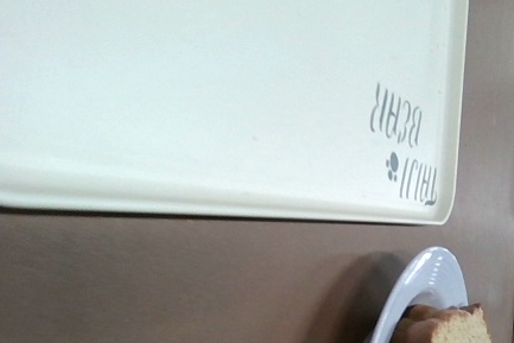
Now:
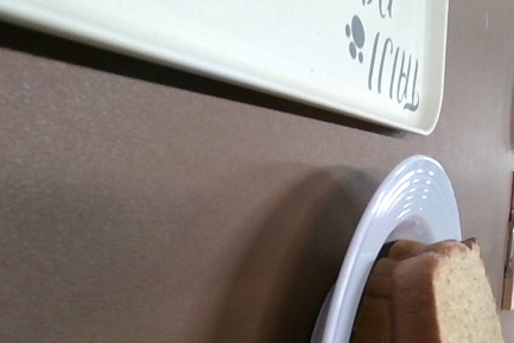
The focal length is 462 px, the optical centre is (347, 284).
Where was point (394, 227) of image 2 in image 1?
[415, 295]
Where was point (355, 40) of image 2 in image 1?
[392, 168]
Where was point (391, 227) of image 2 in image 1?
[412, 295]
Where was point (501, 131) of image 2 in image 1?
[509, 203]
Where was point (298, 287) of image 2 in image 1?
[348, 339]
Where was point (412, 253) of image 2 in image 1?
[424, 316]
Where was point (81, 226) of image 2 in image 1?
[246, 305]
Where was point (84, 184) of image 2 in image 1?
[249, 282]
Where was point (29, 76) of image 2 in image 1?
[235, 232]
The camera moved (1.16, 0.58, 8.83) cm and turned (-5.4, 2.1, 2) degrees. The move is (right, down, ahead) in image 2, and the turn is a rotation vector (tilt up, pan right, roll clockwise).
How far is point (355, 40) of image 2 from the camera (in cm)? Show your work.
Same point in image 1: (392, 168)
Lens distortion: small
Without the rotation = (392, 168) rotated by (5.4, -2.1, -2) degrees = (371, 120)
Shift in y = 120 − 40 = 80 px
Pixels from centre = 120 − 284 = -164 px
Depth = (focal length × move down − pixels from centre × move ahead) / shift = (462 × 0.58 − (-164) × 8.83) / 80 = (267.96 − (-1448.12)) / 80 = 1716.08 / 80 = 21.5 cm
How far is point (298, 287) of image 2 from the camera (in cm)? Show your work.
Same point in image 1: (348, 339)
Lens distortion: small
Without the rotation = (348, 339) rotated by (5.4, -2.1, -2) degrees = (332, 295)
Shift in x = 332 − 298 = 34 px
Pixels from centre = 332 − 347 = -15 px
Depth = (focal length × move right − pixels from centre × move ahead) / shift = (462 × 1.16 − (-15) × 8.83) / 34 = (535.92 − (-132.45)) / 34 = 668.37 / 34 = 19.7 cm
